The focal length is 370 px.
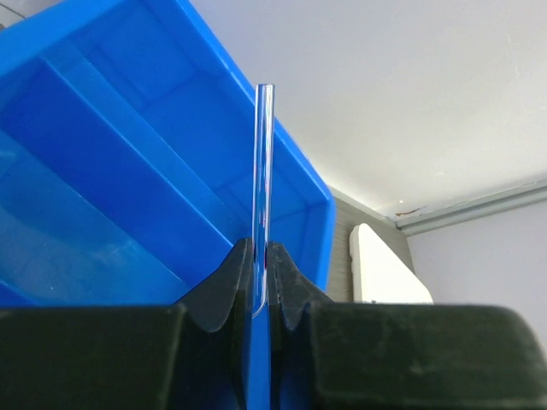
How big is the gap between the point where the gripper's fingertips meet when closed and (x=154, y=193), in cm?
7.4

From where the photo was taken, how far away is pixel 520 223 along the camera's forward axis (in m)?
0.658

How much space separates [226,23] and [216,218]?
143 mm

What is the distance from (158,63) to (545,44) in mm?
328

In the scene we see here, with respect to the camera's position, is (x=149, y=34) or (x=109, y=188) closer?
(x=109, y=188)

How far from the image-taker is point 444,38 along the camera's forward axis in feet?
0.988

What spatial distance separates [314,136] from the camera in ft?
1.349

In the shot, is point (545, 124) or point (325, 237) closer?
point (325, 237)

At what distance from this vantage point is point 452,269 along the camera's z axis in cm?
70.2

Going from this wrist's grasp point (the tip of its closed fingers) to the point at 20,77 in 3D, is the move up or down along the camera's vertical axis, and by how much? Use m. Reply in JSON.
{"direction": "up", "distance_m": 0.067}

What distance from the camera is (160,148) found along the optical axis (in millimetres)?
264

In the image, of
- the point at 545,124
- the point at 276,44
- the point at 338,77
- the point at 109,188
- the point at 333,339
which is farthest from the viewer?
the point at 545,124

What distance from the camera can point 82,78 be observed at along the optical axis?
227mm

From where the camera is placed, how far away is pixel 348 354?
0.105 ft

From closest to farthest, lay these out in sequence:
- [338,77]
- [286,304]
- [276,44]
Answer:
[286,304] < [276,44] < [338,77]

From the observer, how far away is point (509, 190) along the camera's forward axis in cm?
65.3

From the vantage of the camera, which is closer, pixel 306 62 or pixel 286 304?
pixel 286 304

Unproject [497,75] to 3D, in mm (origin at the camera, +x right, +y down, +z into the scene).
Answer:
(214, -124, 355)

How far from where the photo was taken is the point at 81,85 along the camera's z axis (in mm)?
226

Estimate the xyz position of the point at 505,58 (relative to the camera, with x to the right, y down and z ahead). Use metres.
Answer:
(0.208, -0.131, 0.333)

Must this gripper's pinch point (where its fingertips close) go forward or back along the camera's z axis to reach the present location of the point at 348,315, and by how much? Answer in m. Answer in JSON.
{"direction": "back", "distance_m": 0.115}

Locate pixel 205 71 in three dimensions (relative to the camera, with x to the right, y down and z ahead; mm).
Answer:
(-42, -83, 228)

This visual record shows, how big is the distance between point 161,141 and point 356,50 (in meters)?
0.172

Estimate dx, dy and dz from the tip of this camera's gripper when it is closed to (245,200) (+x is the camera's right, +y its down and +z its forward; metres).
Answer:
(-0.015, -0.022, 0.145)

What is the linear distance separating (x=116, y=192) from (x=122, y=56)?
0.300 ft

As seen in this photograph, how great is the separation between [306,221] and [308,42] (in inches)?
5.47

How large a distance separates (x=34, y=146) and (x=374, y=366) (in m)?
0.205
